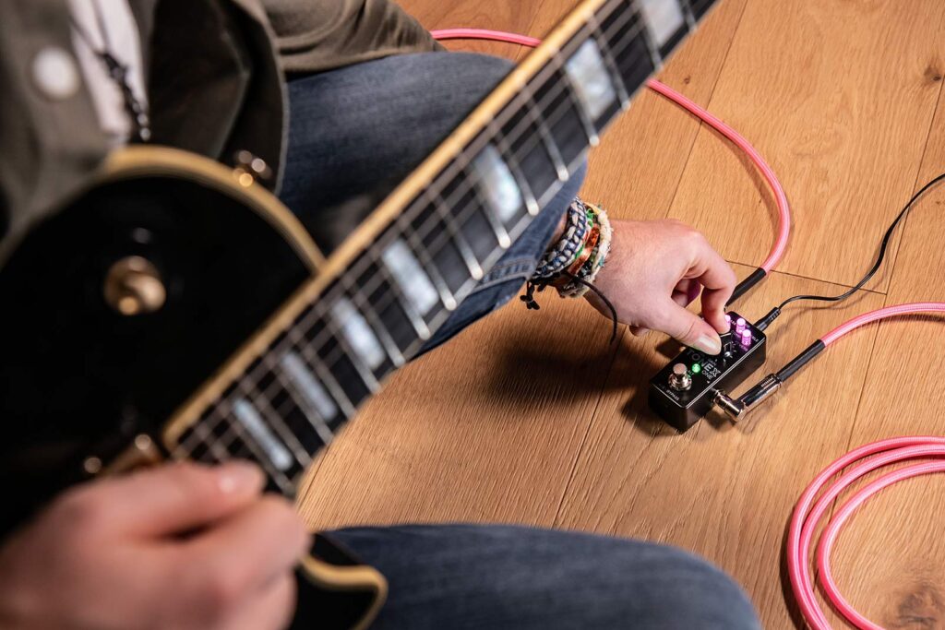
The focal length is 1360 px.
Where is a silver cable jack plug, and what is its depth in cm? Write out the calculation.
Location: (747, 398)
Endpoints: (722, 410), (782, 381)
Span in the image = √((782 - 722)² + (410 - 381)²) = 67 px
Real span ≈ 4.9 cm
Distance from the camera = focal length · real span / span in the image = 1360 · 4.9 / 67 = 99.5 cm
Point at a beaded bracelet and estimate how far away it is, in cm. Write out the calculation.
Location: (575, 255)
Endpoints: (537, 308), (603, 209)
Span in the image = √((603 - 537)² + (308 - 209)²) = 119 px
Real span ≈ 8.2 cm
Distance from the camera = focal length · real span / span in the image = 1360 · 8.2 / 119 = 93.7 cm
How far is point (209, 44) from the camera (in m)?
0.797
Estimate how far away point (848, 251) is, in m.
1.064
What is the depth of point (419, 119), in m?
0.888
